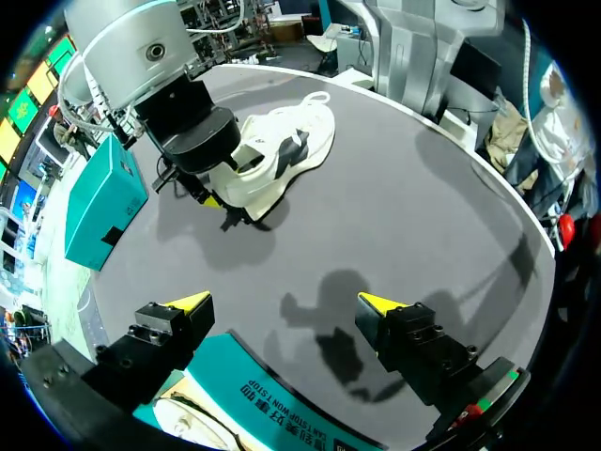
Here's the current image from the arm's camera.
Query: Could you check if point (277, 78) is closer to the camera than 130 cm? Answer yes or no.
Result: yes
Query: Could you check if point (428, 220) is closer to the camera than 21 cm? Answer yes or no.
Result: no
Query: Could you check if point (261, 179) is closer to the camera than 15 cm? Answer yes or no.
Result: no
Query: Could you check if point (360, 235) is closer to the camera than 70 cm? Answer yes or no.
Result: yes
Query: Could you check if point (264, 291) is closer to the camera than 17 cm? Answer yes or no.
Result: no
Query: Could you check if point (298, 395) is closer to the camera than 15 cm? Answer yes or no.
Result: no
